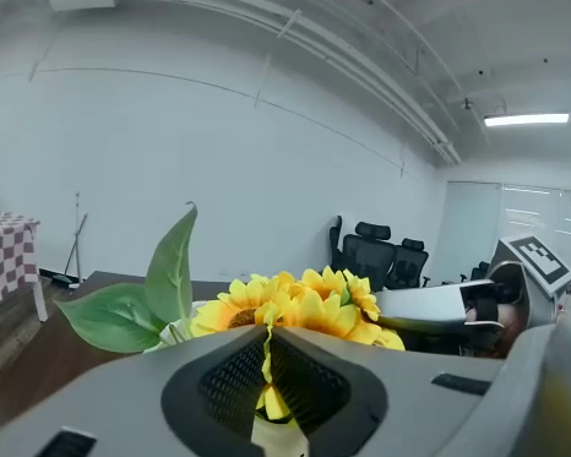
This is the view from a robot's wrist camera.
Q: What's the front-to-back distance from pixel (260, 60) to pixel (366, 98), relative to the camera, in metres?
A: ~0.62 m.
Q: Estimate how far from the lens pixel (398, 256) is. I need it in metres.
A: ~2.46 m.
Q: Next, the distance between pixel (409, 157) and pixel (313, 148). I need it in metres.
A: ~1.92 m.
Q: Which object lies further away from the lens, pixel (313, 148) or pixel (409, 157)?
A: Pixel (409, 157).
